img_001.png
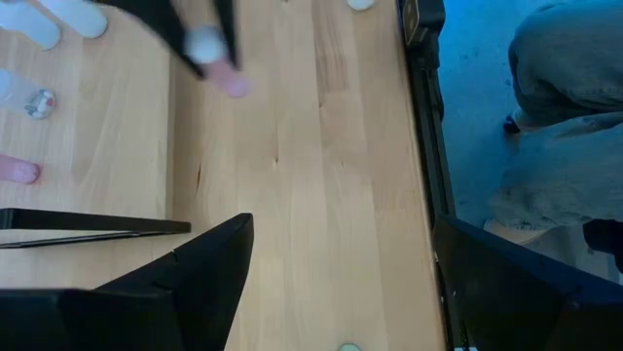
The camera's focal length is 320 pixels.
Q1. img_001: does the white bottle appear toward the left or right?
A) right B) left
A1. B

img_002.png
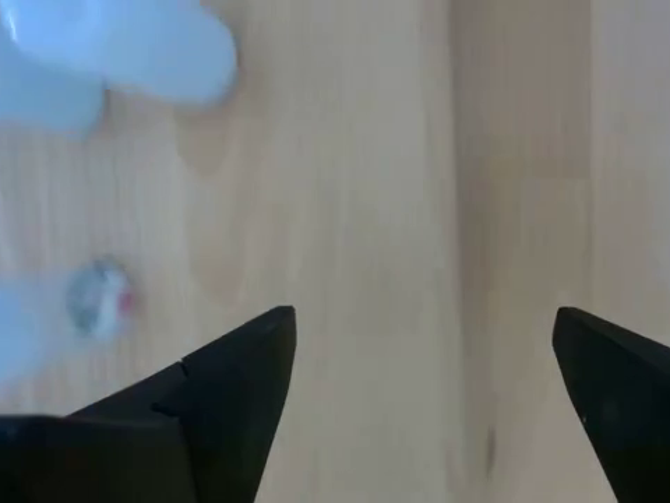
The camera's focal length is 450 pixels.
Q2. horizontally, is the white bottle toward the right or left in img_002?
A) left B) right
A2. A

